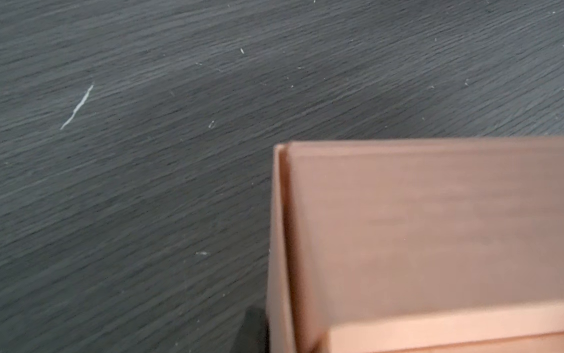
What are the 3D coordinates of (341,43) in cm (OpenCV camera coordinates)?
(3.5, -7.3, 18.9)

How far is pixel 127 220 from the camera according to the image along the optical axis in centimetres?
14.9

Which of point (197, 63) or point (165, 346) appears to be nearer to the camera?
point (165, 346)

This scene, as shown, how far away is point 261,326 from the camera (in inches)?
3.40

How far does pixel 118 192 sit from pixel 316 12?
0.461 ft

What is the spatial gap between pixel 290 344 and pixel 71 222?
11.6 centimetres

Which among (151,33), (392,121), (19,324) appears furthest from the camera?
(392,121)

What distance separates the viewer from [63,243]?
0.467 ft

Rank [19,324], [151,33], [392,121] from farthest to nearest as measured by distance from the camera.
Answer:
[392,121], [151,33], [19,324]

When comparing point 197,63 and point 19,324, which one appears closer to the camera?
point 19,324

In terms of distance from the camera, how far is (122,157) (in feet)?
0.50

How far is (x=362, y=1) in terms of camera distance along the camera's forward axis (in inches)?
7.79

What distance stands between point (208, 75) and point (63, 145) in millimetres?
73

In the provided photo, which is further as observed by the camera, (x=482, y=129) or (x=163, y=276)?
(x=482, y=129)

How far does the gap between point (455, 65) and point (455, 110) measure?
29 mm

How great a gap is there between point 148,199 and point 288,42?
0.349 feet

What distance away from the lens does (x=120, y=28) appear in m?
0.16

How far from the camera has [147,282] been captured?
147 millimetres

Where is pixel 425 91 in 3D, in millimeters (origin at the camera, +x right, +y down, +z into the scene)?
(85, -48, 195)

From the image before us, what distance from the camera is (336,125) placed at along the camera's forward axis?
179mm

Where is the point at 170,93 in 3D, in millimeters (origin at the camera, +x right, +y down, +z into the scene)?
(-55, -39, 163)

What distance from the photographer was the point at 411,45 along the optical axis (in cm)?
19.9

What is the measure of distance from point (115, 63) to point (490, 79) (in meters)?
0.22
